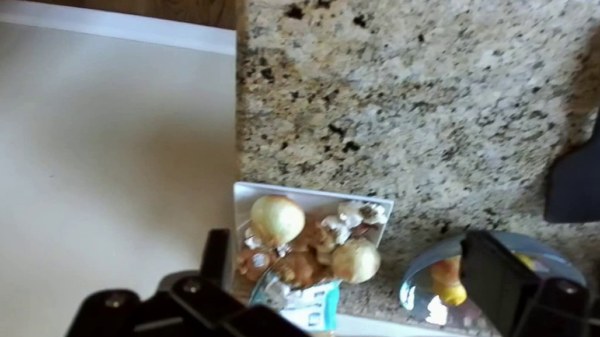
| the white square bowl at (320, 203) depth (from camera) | 30.2 inches. |
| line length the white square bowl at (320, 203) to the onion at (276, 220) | 3.7 inches. |
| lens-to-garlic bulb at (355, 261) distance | 30.9 inches. |
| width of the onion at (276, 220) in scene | 3.6 inches. |
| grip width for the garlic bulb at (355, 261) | 3.6 inches. |
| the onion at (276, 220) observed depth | 28.5 inches. |
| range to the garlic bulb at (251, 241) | 33.2 inches. |
